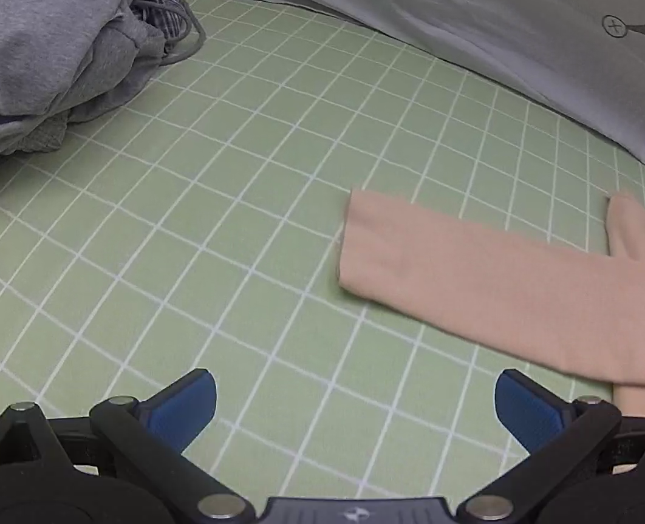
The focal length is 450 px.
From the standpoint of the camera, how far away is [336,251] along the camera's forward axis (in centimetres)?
31.1

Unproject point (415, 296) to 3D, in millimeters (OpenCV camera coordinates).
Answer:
(61, 23, 296)

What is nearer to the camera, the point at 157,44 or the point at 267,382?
the point at 267,382

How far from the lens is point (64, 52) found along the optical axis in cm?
26.3

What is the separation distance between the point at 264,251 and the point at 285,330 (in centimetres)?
6.0

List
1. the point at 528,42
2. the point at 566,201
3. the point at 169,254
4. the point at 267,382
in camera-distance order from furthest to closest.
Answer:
1. the point at 528,42
2. the point at 566,201
3. the point at 169,254
4. the point at 267,382

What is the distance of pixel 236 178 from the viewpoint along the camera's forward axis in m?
0.34

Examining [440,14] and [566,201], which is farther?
[440,14]

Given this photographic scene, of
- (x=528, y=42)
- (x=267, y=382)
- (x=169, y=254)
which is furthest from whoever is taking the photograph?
(x=528, y=42)

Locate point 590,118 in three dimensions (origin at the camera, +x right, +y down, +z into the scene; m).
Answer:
(0.302, -0.166, 0.431)

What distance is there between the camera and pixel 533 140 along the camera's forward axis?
1.352 ft

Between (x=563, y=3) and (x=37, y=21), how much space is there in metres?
0.47

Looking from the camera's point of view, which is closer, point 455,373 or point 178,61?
point 455,373

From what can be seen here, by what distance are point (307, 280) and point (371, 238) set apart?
5.7 cm

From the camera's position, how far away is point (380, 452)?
23.9 centimetres

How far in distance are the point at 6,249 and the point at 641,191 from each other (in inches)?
23.65

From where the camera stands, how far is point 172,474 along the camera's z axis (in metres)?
0.07

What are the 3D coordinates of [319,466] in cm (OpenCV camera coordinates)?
(-0.3, 11.2, 23.2)

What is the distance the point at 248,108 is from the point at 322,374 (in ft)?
0.81

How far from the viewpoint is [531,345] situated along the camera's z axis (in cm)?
28.5

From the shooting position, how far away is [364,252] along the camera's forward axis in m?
0.31

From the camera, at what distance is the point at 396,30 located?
0.47m

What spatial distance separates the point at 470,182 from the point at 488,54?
194mm
